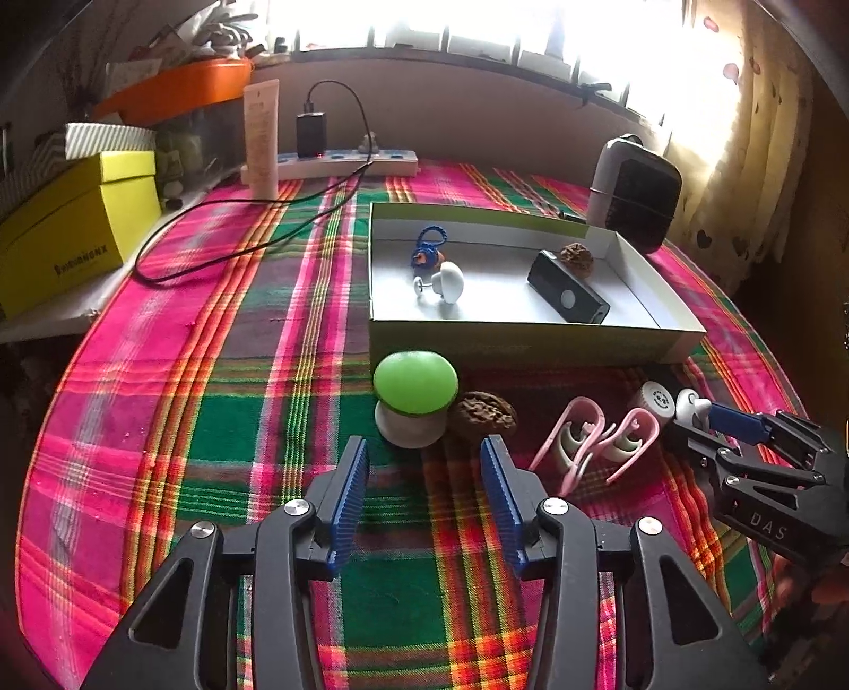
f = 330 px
Query: Suppose a depth sensor read the power strip at (340,161) as exactly as far away as the green-capped mushroom toy at (414,384), and the reading for the green-capped mushroom toy at (414,384) was accurate. Was the reading for the power strip at (340,161) too high or too low?
Result: too low
Query: Would the power strip at (340,161) need a longer hook than the green-capped mushroom toy at (414,384) to pull it in to the camera?
Result: yes
Query: Suppose a robot must pull the cream tube at (260,123), not push it, so it lines up with the image centre. Which side of the cream tube at (260,123) should the gripper hold, left or right?
Result: right
Query: To group a napkin with the cream tube at (260,123), which side of the photo, right or left, should it be placed on?
Result: left
